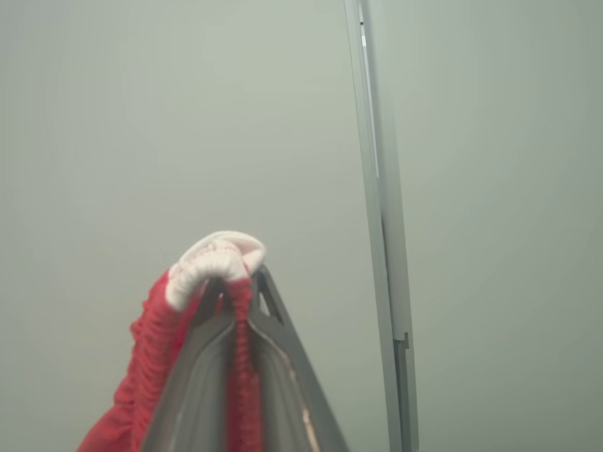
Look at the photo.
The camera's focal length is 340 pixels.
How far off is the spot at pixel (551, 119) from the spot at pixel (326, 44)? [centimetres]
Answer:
52.5 centimetres.
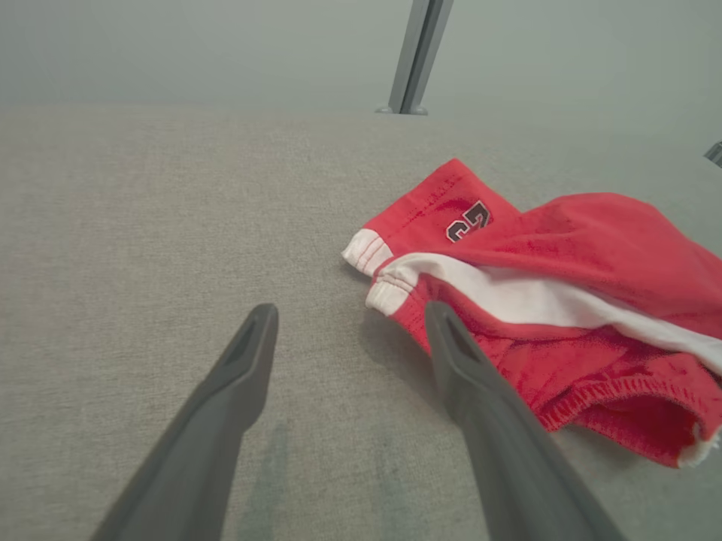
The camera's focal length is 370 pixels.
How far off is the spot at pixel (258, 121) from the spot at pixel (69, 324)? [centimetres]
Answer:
24.4 centimetres.
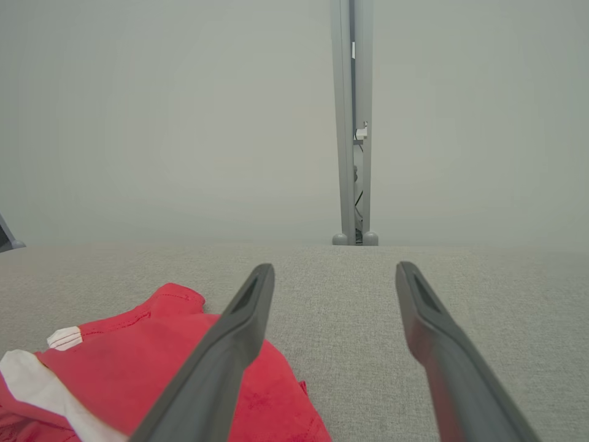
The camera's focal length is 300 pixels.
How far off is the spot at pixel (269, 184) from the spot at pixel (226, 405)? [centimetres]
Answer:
68.4 centimetres.
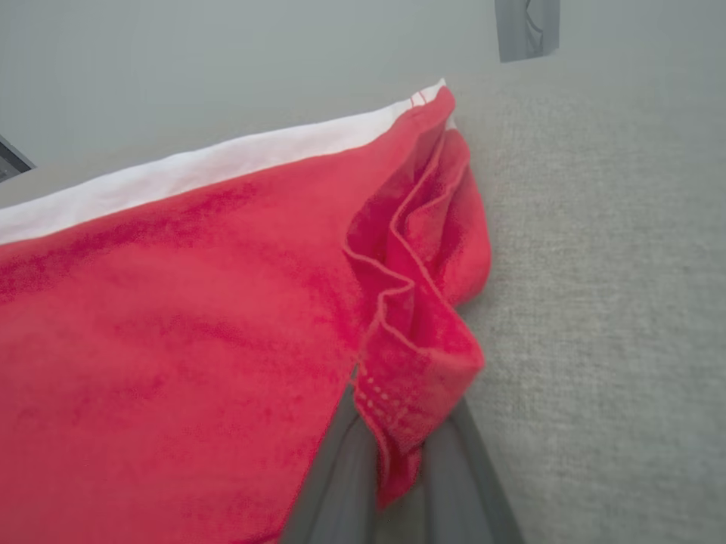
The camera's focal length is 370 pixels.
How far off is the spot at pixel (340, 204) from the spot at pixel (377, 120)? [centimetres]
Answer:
5.0 centimetres.
